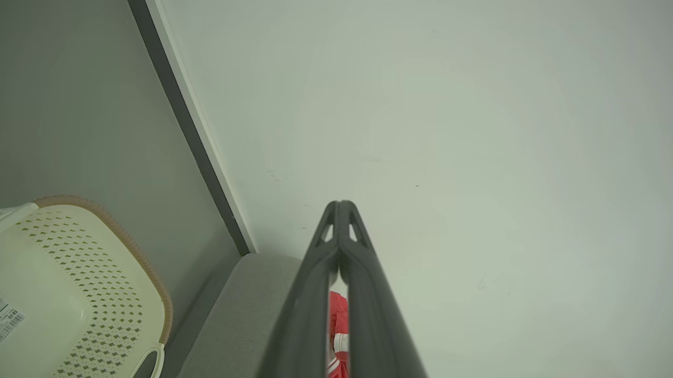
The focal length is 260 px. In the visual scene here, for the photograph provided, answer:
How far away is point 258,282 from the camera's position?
2.246 feet

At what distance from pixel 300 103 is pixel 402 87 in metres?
0.225

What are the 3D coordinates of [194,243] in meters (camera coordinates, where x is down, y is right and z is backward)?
(0.124, -0.399, -0.705)

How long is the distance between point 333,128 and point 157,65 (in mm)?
406

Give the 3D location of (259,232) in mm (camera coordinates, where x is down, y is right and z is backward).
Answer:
(104, -243, -793)

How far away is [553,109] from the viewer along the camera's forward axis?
44.5cm

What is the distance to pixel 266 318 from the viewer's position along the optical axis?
590mm

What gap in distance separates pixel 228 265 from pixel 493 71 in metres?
0.841

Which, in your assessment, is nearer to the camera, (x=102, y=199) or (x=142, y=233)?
(x=102, y=199)

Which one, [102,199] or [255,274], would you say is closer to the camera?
[102,199]

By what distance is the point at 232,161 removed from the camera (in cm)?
66.1

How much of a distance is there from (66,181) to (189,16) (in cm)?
37.9

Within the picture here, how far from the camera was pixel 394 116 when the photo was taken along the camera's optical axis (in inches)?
22.60

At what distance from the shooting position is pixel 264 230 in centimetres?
78.8

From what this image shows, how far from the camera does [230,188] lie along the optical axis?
0.706 metres

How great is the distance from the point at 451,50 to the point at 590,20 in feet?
0.688

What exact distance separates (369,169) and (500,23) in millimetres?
377

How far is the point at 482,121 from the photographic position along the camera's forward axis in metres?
0.490

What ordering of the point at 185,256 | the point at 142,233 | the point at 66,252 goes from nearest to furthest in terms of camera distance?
1. the point at 66,252
2. the point at 142,233
3. the point at 185,256

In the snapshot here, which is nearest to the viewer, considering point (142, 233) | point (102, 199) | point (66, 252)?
point (66, 252)

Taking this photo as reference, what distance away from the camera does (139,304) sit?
1.310ft

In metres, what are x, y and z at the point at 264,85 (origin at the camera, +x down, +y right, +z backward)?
(-0.250, -0.159, -0.555)

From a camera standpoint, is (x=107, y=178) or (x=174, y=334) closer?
(x=107, y=178)
